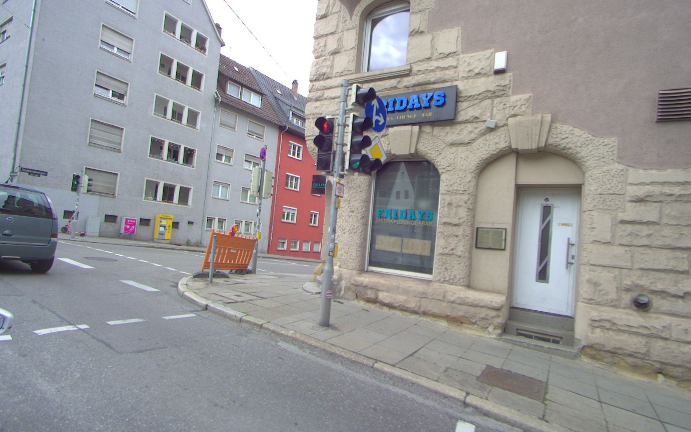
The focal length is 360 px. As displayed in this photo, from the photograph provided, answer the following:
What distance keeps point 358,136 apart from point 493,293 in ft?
11.1

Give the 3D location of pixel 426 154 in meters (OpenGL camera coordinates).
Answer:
(1.49, 1.28, -6.70)

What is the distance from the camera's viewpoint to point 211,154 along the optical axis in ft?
88.1

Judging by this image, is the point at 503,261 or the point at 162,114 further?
the point at 162,114

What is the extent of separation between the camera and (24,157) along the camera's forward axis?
58.7 feet

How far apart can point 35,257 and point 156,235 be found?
18.6 m

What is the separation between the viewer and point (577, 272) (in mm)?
5773

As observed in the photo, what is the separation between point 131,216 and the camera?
2228 centimetres

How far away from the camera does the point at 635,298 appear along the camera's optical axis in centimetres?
492

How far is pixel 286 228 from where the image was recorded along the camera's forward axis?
33.2m

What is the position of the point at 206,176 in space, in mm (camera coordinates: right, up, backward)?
(-10495, 3513, -26428)

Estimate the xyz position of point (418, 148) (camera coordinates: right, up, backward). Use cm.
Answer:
(135, 141, -675)

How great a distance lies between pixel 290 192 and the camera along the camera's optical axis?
3340cm

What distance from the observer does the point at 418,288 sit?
254 inches

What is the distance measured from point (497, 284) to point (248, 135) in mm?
27191

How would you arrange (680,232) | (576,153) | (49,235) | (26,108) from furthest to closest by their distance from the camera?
(26,108) > (49,235) > (576,153) > (680,232)

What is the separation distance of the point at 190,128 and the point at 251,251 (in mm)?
18455

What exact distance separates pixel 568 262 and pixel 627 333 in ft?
4.13

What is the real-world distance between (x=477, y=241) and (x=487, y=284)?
721mm

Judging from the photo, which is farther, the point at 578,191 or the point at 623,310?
the point at 578,191

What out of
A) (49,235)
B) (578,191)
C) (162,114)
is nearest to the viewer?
(578,191)

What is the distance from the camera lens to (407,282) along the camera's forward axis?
21.8 ft

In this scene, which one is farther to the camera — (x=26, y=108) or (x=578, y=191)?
(x=26, y=108)
